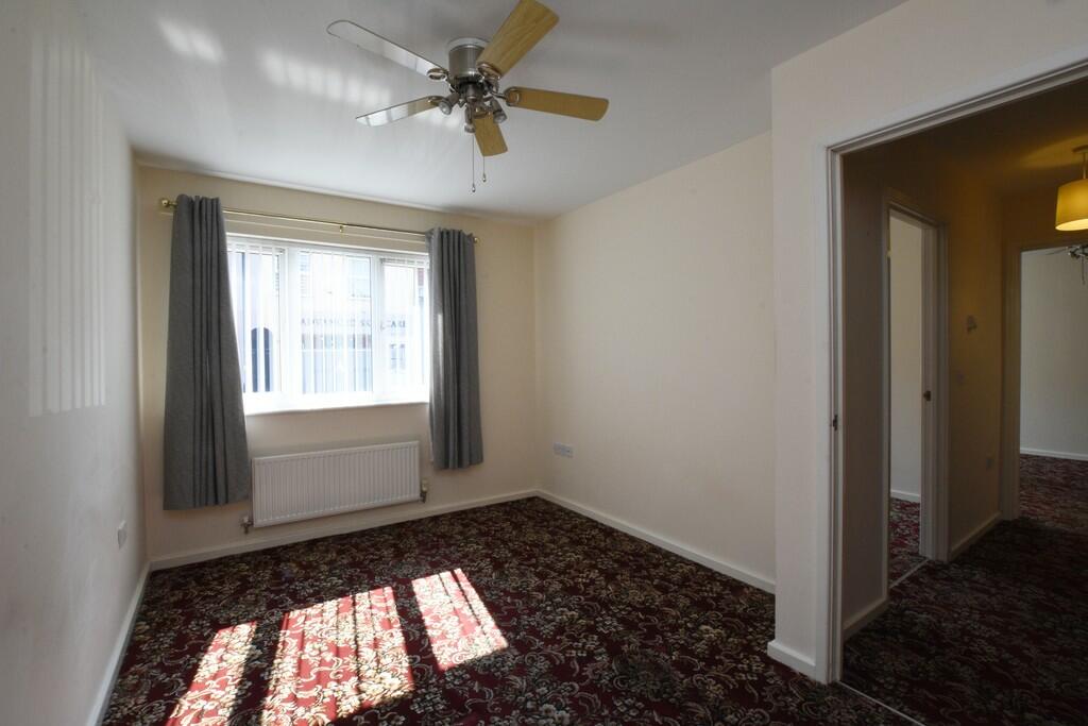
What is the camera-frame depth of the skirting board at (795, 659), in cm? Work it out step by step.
Opposite edges: (766, 646), (816, 673)
Actual size across the line of sight ≈ 22.6 cm
Size in the image = √((816 − 766)² + (673 − 646)²) = 57 px
Focal length ≈ 450 px
Distance = focal length × actual size / size in the image = 450 × 22.6 / 57 = 178.4 cm
